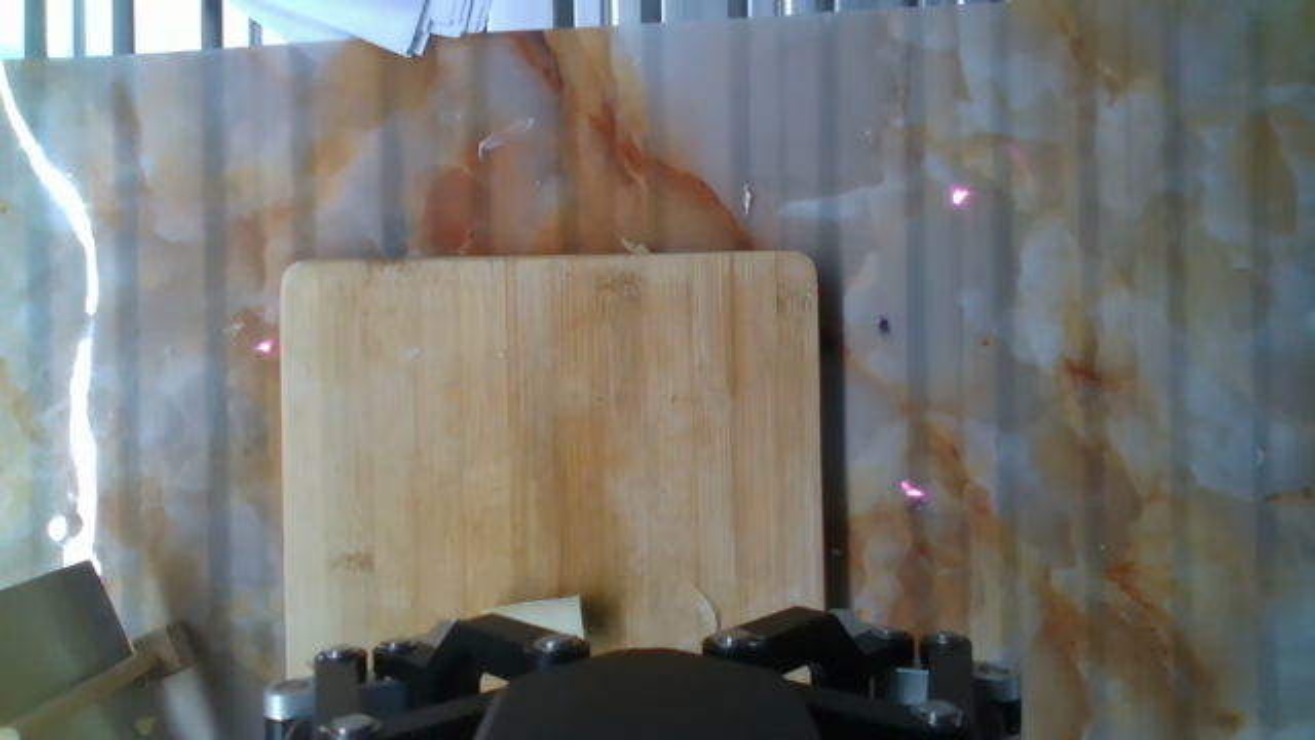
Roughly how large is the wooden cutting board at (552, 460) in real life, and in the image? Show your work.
Physical size ≈ 23.3 cm
Opposite edges: (284, 468), (818, 454)
Size in pixels = sqrt((818 - 284)^2 + (468 - 454)^2) = 534 px
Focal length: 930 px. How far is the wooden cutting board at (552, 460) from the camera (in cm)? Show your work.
Distance from the camera = focal length * physical size / size in pixels = 930 * 23.3 / 534 = 40.6 cm
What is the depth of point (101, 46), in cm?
42.2
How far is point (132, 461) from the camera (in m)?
0.421
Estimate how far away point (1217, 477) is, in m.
0.431
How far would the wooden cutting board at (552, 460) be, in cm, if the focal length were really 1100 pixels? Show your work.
Distance from the camera = focal length * physical size / size in pixels = 1100 * 23.3 / 534 = 48.0 cm
